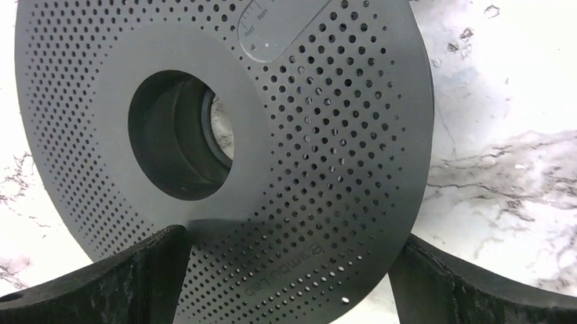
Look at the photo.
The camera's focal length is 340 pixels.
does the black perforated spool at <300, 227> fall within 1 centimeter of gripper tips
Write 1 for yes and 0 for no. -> 0
